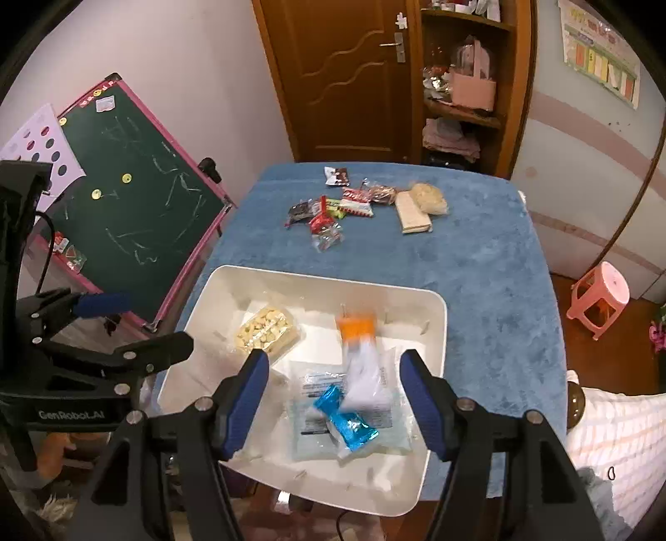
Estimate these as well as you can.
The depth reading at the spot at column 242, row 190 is 51.2 inches.
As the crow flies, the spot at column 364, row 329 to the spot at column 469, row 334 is 6.1 inches.
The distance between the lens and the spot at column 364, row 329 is 12.9 inches.
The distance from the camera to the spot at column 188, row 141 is 33.2 inches.
